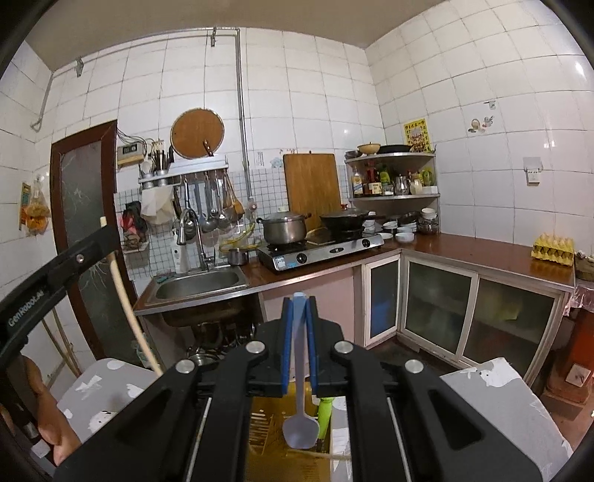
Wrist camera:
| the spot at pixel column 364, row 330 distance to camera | 133.2 centimetres |
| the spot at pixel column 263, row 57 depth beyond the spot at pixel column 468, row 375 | 107.7 centimetres |
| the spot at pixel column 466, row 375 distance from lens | 31.2 centimetres |
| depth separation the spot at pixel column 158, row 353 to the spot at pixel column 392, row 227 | 92.2 centimetres |
